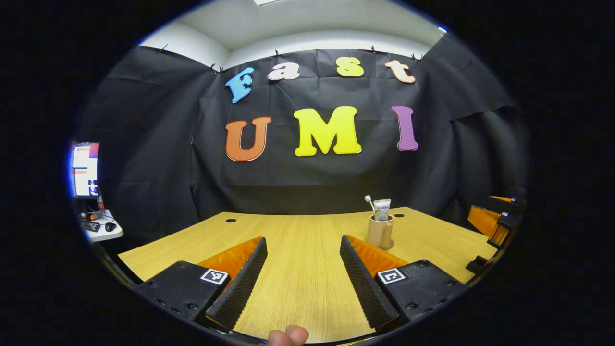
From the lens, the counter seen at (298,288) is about 22.0 centimetres away.
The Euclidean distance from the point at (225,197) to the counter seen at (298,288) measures 59.2 centimetres.
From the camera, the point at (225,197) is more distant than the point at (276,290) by 44.7 centimetres.
